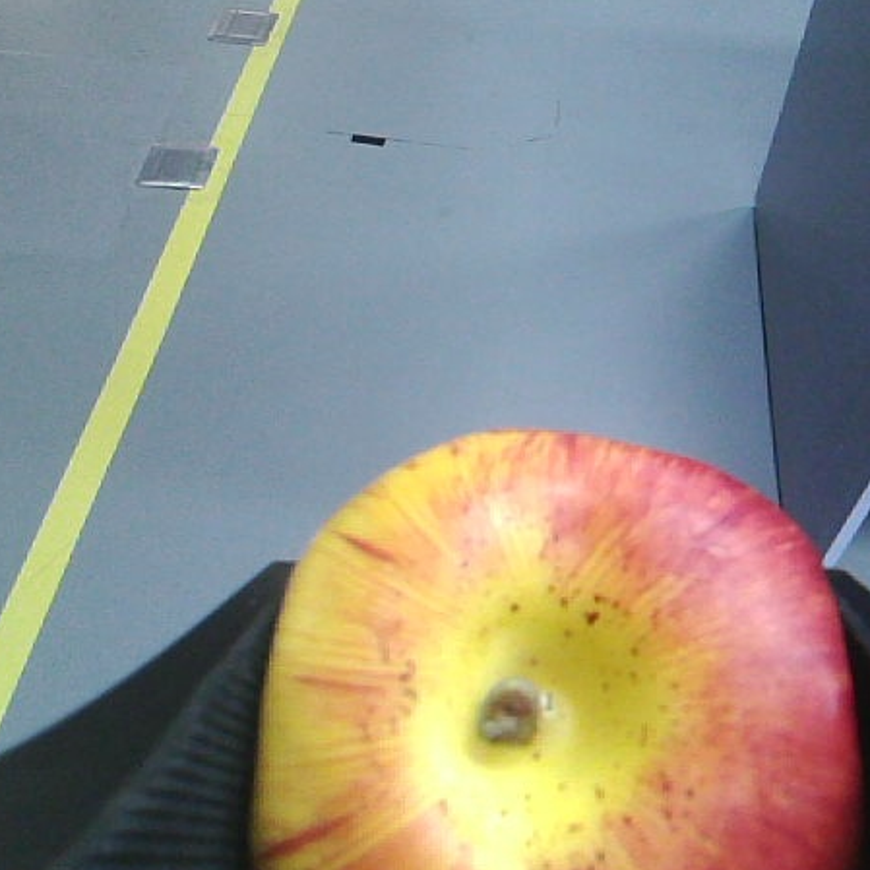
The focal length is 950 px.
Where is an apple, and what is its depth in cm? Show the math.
Pixel: (557, 669)
Endpoints: (270, 660), (845, 660)
Apparent size = 845 − 270 = 575 px
Physical size ≈ 6.1 cm
Distance from the camera = focal length × physical size ÷ apparent size = 950 × 6.1 ÷ 575 = 10.1 cm
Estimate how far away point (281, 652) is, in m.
0.101
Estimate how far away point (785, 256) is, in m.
1.464
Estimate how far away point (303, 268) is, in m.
1.576
